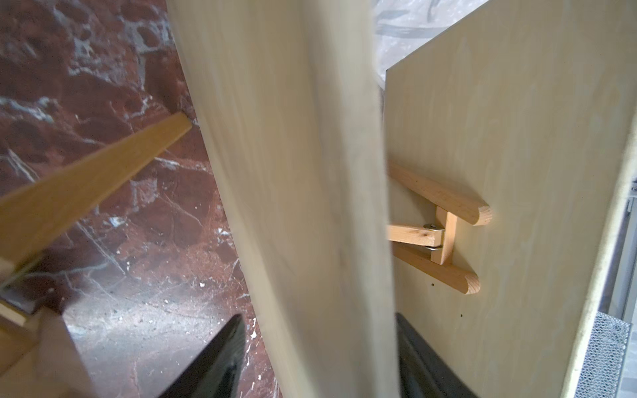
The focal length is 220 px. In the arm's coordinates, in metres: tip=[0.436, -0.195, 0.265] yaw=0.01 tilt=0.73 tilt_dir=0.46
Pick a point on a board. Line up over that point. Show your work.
Board: at (512, 100)
Going straight down, the gripper lands at: (196, 212)
Error right in the picture ~ 0.206 m
Error up in the picture ~ 0.109 m
Picture right, in the arm's axes = (cos(yaw), sin(yaw)) = (cos(0.01), sin(0.01)) = (1.000, 0.010)
Picture up, in the arm's axes = (-sin(yaw), cos(yaw)) = (-0.010, 1.000)
Move = error right * picture right + error up * picture up = 0.206 * (1.000, 0.010) + 0.109 * (-0.010, 1.000) = (0.205, 0.111) m
Goal = tip + move = (0.436, -0.195) + (0.205, 0.111) = (0.641, -0.084) m
Distance to move = sqrt(0.205**2 + 0.111**2) = 0.233 m
Lined up already (within 0.02 m)? 0.233 >= 0.02, so no
